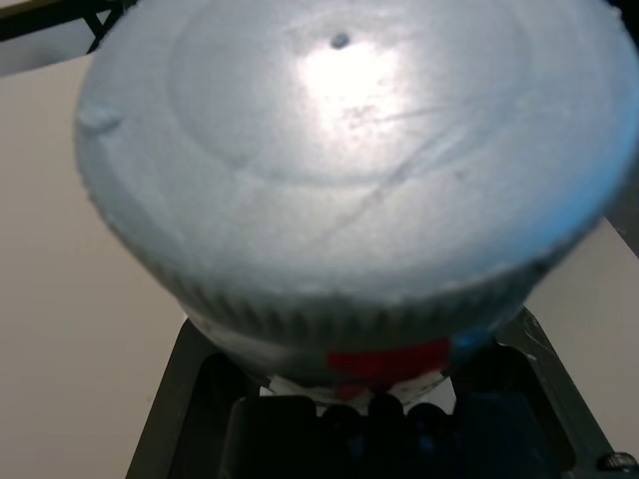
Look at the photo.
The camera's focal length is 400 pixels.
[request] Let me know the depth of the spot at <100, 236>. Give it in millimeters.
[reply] 292
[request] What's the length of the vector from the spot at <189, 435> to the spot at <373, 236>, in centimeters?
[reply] 5.6
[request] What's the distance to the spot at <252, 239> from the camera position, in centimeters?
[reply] 4.3
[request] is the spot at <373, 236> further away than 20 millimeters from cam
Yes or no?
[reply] Yes.
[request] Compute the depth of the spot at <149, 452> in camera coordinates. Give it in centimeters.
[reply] 6.7
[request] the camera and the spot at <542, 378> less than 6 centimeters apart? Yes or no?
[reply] No.
